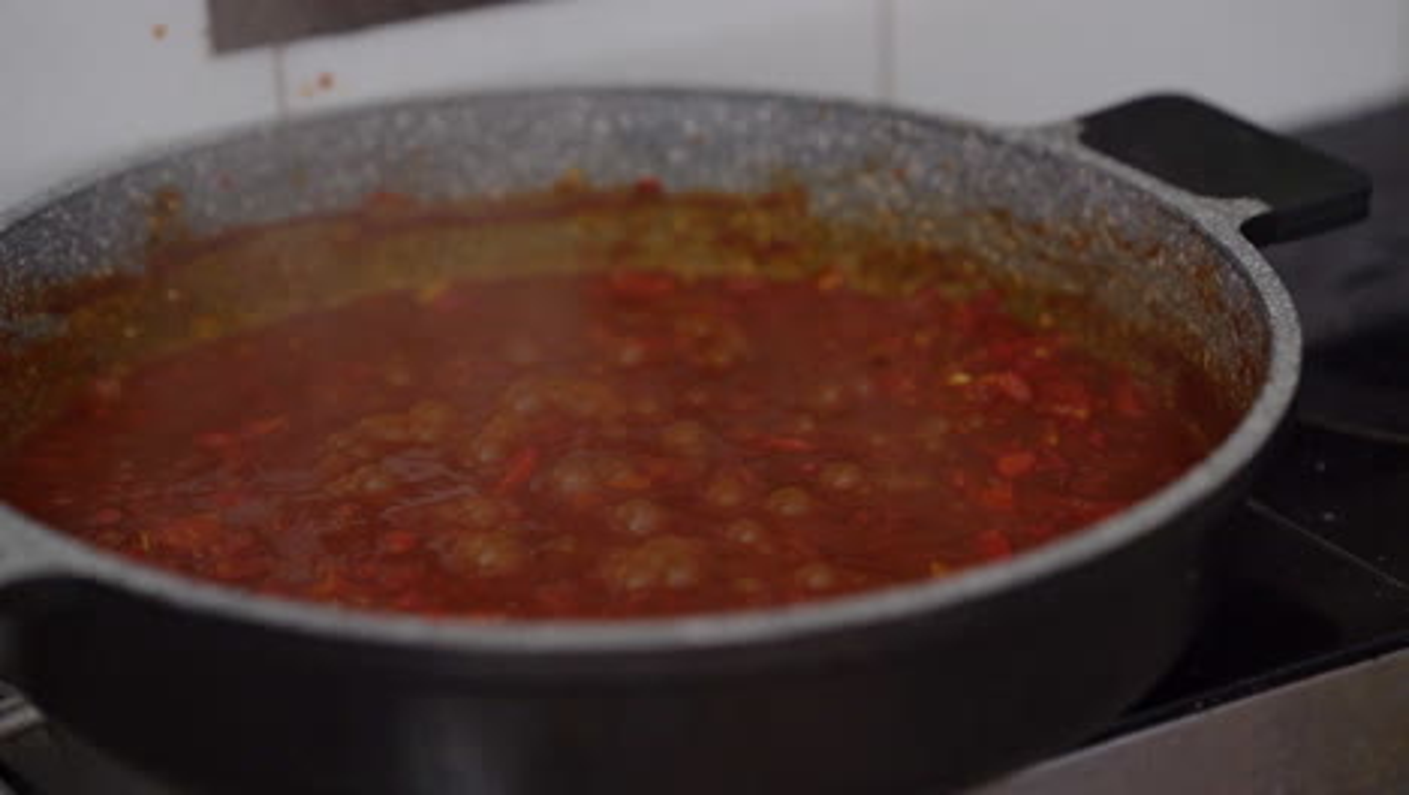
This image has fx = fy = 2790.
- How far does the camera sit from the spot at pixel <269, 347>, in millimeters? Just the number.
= 679
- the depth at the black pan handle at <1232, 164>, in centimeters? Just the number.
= 65.8
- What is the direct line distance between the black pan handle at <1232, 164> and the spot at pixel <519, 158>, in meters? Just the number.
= 0.178
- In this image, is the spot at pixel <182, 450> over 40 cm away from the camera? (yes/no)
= yes
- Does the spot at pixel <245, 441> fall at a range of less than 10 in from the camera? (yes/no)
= no
